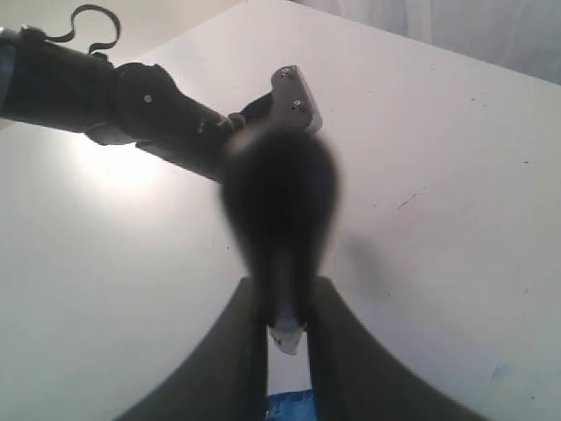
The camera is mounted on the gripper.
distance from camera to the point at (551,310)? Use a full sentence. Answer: The estimated depth of the point at (551,310) from the camera is 15.7 inches.
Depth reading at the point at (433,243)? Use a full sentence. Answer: The z-distance from the camera to the point at (433,243) is 18.8 inches.
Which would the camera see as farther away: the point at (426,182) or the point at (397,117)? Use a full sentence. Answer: For the point at (426,182) versus the point at (397,117), the deeper object is the point at (397,117).
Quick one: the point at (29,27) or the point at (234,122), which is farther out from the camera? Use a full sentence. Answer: Between the point at (234,122) and the point at (29,27), the more distant from the lens is the point at (234,122).
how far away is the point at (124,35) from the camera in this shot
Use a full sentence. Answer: From where the picture was taken, the point at (124,35) is about 46.2 inches away.
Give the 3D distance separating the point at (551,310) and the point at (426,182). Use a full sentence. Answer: In the real scene, the point at (551,310) and the point at (426,182) are separated by 7.4 inches, point to point.
